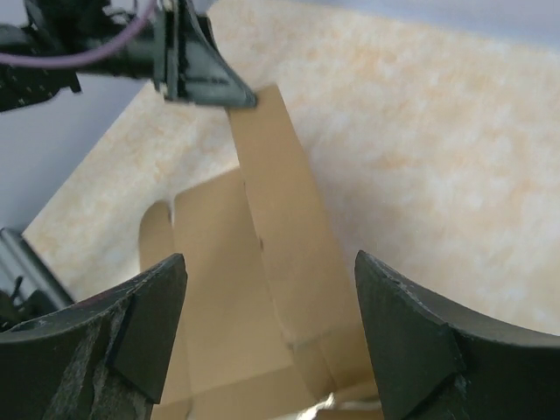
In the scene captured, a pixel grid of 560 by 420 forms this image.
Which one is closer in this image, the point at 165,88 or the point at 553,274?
the point at 165,88

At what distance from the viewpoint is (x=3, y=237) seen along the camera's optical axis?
0.698 meters

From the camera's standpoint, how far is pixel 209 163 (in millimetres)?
594

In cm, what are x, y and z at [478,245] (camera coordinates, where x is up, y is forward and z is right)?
(-3.9, 40.4, 23.5)

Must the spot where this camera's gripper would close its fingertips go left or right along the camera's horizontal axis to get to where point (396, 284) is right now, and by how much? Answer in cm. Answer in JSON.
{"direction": "right", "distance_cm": 4.0}

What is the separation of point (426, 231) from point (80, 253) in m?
0.573

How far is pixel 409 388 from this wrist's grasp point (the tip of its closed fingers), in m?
0.074

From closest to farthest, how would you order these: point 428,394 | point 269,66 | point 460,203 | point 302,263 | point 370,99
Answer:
1. point 428,394
2. point 302,263
3. point 460,203
4. point 370,99
5. point 269,66

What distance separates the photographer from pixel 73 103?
0.703 meters

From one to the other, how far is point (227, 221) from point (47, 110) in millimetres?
462

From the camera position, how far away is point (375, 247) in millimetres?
443

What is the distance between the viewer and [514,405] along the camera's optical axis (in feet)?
0.184

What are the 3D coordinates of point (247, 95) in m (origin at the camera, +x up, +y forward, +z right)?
(0.118, 0.346, -0.033)

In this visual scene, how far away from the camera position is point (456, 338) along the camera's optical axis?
6.8 centimetres

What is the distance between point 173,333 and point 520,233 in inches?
16.35

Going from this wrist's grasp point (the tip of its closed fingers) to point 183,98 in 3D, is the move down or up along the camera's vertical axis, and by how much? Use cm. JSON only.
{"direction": "up", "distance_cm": 13.4}

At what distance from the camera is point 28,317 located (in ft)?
1.818

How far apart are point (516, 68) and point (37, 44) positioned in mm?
579

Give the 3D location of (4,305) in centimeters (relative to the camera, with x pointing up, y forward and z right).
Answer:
(-12.7, 46.5, -37.7)

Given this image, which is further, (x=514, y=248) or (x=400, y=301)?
(x=514, y=248)

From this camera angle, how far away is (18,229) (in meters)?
0.735

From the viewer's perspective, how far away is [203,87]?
34.3 cm

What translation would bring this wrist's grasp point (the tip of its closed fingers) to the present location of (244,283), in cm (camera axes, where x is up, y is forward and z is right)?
(-8.0, 33.3, -4.6)

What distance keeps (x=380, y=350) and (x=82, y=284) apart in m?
0.599

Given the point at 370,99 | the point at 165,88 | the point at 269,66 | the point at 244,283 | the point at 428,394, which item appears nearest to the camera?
the point at 428,394

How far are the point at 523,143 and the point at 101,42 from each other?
502 millimetres

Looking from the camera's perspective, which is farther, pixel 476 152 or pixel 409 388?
pixel 476 152
